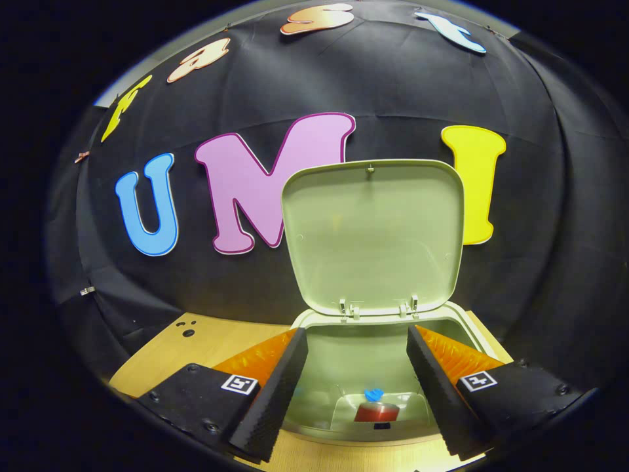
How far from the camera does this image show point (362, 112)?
1.073 feet

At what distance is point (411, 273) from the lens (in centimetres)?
20.8

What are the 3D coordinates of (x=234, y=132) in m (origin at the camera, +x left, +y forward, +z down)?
(0.181, 0.374, -0.246)

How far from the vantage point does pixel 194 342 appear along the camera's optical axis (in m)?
0.556

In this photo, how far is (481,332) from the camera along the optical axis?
1.283 feet

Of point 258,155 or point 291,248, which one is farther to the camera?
point 258,155

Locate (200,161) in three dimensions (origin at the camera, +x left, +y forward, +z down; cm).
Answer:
(26.8, 40.4, -18.9)

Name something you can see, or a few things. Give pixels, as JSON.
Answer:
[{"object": "small blue scrap", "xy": [373, 394]}]

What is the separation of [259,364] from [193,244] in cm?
50.7

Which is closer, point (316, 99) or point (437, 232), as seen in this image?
point (437, 232)

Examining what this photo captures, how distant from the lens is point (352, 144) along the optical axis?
35.5 cm

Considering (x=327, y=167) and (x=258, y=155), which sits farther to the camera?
(x=258, y=155)

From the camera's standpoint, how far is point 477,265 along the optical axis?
400 mm

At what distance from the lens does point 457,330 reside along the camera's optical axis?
0.570 feet

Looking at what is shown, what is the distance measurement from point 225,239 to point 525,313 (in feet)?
3.237

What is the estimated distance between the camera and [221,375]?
69 mm

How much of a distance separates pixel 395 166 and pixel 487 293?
0.541 meters

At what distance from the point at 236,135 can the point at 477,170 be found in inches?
19.99
